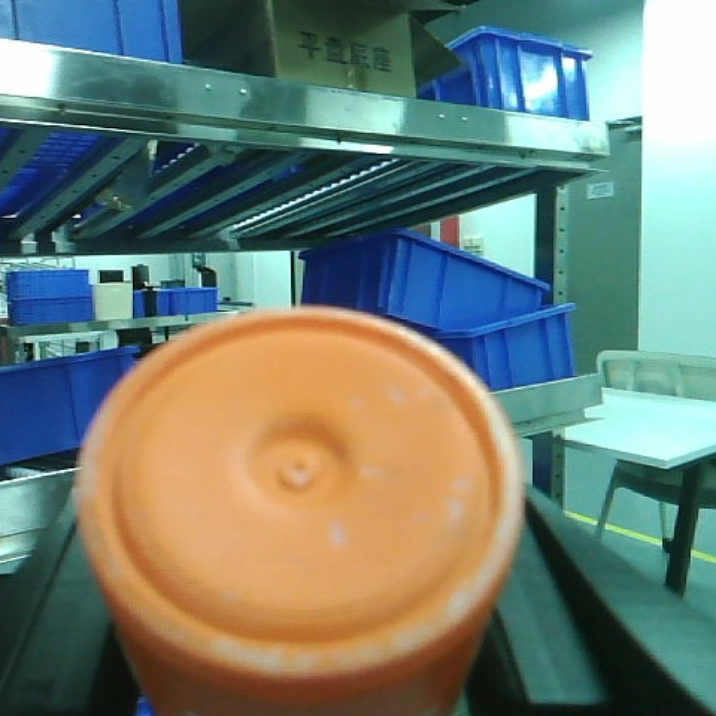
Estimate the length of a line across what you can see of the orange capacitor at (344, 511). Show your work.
Actual size ≈ 4.7 cm
Edge pixels: (78, 511), (522, 511)
Size in pixels = 522 - 78 = 444 px
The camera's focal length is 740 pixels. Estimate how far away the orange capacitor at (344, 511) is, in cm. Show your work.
Depth = focal length × actual size / size in pixels = 740 × 4.7 / 444 = 7.8 cm
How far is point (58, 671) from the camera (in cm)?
7.7
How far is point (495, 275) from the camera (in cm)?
164.0
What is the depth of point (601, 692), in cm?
7.5
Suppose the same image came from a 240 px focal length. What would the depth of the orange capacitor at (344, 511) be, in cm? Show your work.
Depth = focal length × actual size / size in pixels = 240 × 4.7 / 444 = 2.5 cm
